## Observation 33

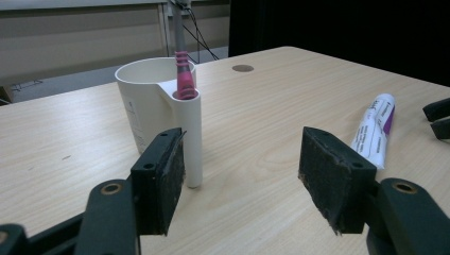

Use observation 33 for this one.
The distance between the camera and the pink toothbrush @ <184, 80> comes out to 0.156 m.
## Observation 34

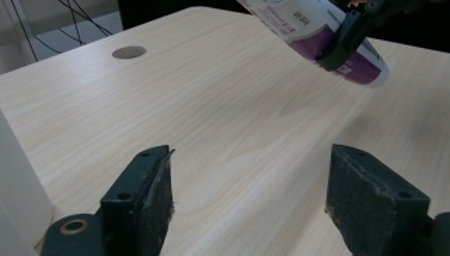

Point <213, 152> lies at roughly 0.264 m from the camera.
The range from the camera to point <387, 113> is 0.313 m.
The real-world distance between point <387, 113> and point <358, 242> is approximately 0.270 m.
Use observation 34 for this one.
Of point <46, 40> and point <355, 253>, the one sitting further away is point <46, 40>.
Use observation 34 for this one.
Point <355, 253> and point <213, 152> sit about 0.187 m from each other.
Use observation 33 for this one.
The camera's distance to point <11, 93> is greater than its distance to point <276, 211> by 1.677 m.
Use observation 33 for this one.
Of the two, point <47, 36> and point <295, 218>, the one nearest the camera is point <295, 218>.
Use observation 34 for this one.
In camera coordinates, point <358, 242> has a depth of 0.082 m.
